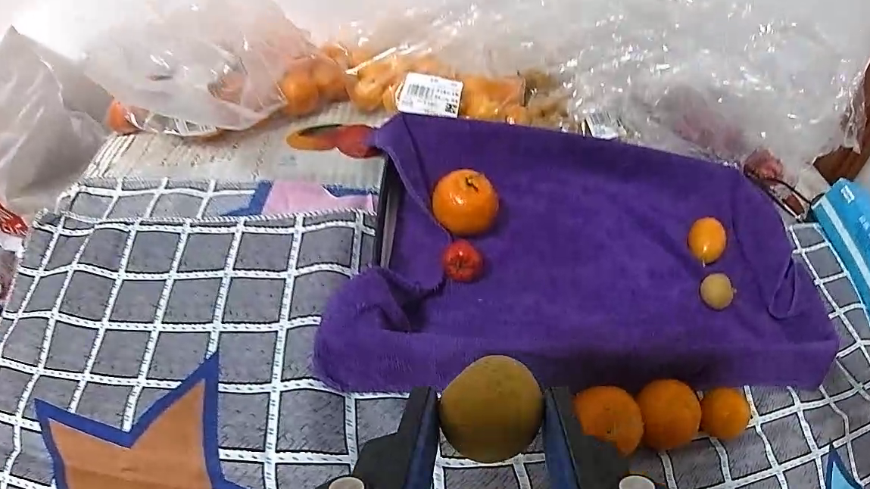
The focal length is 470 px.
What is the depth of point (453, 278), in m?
0.279
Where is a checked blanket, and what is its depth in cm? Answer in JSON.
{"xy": [179, 302], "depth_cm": 23.6}
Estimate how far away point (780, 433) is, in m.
0.257
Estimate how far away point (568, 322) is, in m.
0.280
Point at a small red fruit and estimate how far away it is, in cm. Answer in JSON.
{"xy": [461, 261], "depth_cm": 27.3}
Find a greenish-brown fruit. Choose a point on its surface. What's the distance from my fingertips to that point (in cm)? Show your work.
Where the fingertips would meet: at (487, 403), depth ≈ 13.1 cm
Greenish-brown fruit: at (490, 417), depth ≈ 10.9 cm
Forward = object depth − fingertip depth = 10.9 − 13.1 = -2.2 cm
Right of the fingertips ≈ 0.1 cm
Down from the fingertips ≈ -0.2 cm
Distance = √(forward² + right² + down²) = √((-2.2)² + 0.1² + (-0.2)²) = 2.2 cm
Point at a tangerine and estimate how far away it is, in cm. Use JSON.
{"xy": [466, 202], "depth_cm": 28.6}
